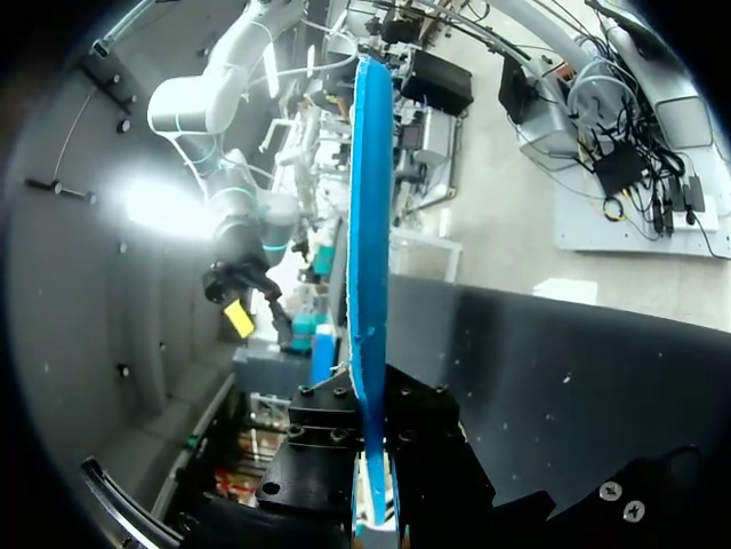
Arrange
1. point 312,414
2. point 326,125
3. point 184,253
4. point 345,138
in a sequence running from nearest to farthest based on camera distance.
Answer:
point 312,414 → point 326,125 → point 345,138 → point 184,253

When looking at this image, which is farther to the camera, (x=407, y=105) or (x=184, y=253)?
(x=184, y=253)

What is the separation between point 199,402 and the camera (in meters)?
3.08

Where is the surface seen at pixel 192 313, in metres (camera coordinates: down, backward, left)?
(0.588, -3.431, 3.232)

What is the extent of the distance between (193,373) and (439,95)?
18.107 ft

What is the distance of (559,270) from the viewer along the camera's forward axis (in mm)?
750

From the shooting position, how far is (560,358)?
0.11m

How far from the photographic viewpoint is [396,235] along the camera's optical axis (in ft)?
4.71

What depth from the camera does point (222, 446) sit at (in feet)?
10.09

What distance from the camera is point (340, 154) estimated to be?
3550 millimetres

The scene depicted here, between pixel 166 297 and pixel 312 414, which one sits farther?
pixel 166 297

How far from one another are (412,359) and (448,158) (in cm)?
177.8

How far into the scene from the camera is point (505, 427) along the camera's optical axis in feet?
0.46

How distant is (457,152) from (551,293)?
4.569ft

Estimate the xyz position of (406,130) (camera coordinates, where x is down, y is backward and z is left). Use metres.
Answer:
(-1.199, -1.652, -0.269)

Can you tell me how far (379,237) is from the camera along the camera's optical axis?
64 millimetres

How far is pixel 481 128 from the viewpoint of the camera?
1344 mm

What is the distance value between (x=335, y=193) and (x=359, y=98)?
5014 mm

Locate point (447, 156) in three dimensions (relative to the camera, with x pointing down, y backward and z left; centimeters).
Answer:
(-96.6, -162.9, -57.8)

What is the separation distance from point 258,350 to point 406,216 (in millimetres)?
2051

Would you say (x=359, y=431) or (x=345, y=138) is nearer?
(x=359, y=431)

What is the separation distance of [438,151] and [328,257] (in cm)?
182.6

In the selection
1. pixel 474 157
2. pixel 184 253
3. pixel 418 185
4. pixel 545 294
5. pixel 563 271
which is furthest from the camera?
pixel 184 253
